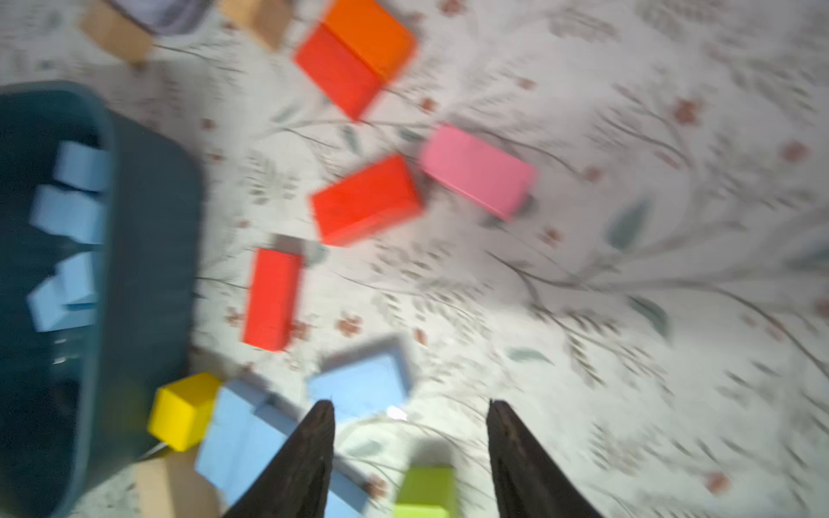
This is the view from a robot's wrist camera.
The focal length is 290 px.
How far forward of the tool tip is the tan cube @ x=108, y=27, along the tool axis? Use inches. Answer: 8.0
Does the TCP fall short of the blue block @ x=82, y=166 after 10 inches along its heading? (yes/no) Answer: No
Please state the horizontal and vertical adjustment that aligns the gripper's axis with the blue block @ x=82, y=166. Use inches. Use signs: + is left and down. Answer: (9.5, -1.8)
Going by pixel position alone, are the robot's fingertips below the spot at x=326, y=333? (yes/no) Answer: Yes
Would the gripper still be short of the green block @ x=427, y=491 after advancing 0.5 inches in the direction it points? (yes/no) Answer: Yes
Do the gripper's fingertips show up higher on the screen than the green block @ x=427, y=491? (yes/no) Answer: Yes
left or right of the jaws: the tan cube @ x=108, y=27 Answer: left
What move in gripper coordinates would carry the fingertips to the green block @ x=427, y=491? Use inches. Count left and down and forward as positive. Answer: (-0.3, 3.5, 0.9)
